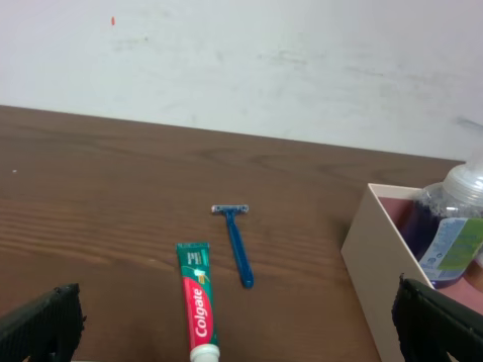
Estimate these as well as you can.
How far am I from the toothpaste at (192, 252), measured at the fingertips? approx. 23.6 cm
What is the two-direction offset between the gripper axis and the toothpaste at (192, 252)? 3.9 cm left, 13.2 cm down
